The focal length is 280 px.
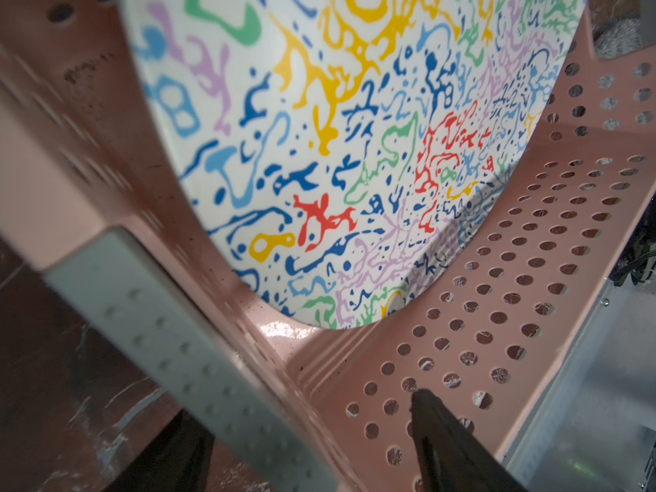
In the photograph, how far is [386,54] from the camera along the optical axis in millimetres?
95

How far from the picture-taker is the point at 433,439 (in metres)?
0.079

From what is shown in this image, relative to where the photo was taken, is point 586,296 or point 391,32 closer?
point 391,32

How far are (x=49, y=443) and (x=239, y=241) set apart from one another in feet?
0.384

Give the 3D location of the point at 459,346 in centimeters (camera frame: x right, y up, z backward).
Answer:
(7.1, -5.2, -15.6)

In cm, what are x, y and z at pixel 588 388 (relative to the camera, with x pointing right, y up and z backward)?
(33.7, -17.3, -38.0)

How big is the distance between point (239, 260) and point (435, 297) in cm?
14.3

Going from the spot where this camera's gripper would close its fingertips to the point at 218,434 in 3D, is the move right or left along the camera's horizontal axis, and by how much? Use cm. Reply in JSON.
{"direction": "left", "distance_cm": 1.9}

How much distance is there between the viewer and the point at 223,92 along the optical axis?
69 millimetres

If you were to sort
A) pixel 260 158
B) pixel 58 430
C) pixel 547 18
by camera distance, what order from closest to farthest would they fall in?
pixel 260 158 < pixel 58 430 < pixel 547 18

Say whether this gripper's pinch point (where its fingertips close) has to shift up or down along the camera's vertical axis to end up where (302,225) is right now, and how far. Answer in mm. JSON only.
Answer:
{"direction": "up", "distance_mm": 57}

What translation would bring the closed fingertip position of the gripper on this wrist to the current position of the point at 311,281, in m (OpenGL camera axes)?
(-0.001, 0.037, -0.015)

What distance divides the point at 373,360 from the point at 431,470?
0.085 m

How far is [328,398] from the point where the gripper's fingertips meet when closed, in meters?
0.073

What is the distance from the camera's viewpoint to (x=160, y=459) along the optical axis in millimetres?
63

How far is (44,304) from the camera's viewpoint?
99 mm

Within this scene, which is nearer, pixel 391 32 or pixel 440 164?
pixel 391 32

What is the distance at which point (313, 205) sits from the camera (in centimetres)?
9.8

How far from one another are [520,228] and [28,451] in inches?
11.07

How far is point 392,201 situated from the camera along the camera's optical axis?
134 mm

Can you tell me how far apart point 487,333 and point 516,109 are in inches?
5.44

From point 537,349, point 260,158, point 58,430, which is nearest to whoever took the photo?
point 260,158

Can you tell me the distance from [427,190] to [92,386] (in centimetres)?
17.8

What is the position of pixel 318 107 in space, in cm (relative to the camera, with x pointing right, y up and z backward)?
(-0.3, 4.1, -8.7)

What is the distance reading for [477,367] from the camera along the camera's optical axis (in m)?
0.146

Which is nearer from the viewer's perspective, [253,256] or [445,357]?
[253,256]

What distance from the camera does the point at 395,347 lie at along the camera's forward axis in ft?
0.552
